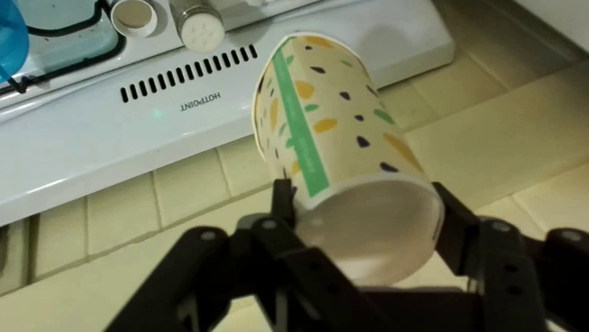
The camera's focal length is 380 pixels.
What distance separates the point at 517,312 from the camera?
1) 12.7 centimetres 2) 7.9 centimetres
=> 2)
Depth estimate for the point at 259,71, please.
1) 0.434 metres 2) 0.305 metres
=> 1)
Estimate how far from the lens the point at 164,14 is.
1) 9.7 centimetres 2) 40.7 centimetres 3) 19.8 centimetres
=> 2)
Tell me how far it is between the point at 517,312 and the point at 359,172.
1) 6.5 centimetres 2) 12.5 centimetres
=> 1)
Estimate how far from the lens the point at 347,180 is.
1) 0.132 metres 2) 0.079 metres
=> 1)
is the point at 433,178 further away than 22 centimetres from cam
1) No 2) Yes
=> 2)
